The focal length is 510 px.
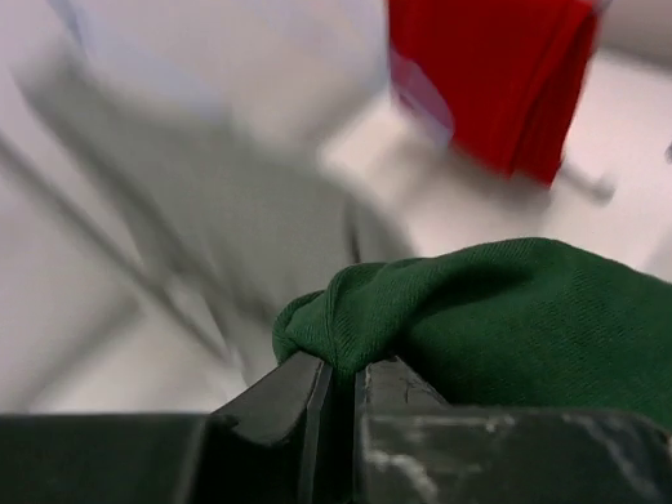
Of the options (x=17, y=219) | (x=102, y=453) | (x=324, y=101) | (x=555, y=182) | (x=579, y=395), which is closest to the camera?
(x=102, y=453)

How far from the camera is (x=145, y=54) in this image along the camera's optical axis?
25.63 inches

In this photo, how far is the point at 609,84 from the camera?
2.436 feet

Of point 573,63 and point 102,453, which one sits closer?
point 102,453

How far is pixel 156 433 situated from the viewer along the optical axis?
0.115 ft

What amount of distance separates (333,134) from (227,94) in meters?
0.173

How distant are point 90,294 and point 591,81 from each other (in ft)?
2.651

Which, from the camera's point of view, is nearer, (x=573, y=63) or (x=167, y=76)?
(x=573, y=63)

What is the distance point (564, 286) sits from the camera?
0.124m

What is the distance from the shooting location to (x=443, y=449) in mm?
32

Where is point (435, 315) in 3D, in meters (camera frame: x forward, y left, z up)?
(0.123, -0.025, -0.016)

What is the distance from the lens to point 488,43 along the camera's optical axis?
1.816 ft

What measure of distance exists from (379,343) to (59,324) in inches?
28.85

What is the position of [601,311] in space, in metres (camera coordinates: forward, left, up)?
(0.122, -0.067, -0.015)

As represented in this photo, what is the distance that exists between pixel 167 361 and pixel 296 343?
602 millimetres

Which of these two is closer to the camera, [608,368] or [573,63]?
[608,368]

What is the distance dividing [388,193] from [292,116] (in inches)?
9.88

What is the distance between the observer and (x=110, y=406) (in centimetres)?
65.5

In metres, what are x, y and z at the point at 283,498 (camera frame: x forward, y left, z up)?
(0.061, 0.006, -0.030)

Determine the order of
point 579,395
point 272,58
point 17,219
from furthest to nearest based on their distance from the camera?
1. point 272,58
2. point 17,219
3. point 579,395

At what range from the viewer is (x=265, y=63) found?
2.563 feet

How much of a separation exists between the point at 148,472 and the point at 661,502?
0.033m

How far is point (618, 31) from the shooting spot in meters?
0.798
